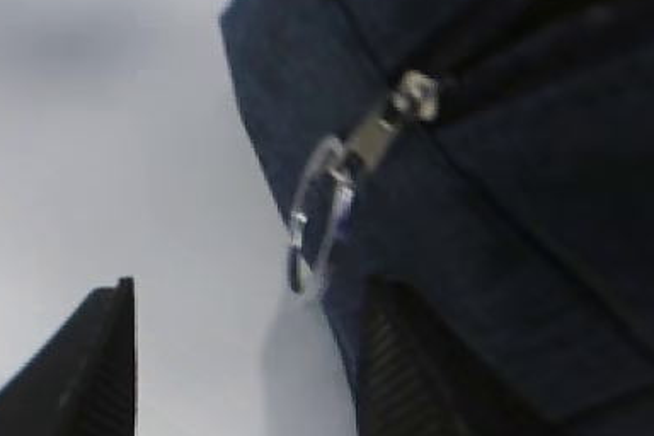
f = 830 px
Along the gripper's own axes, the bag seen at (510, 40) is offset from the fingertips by 1.4 inches right, 1.6 inches up and 0.3 inches forward.
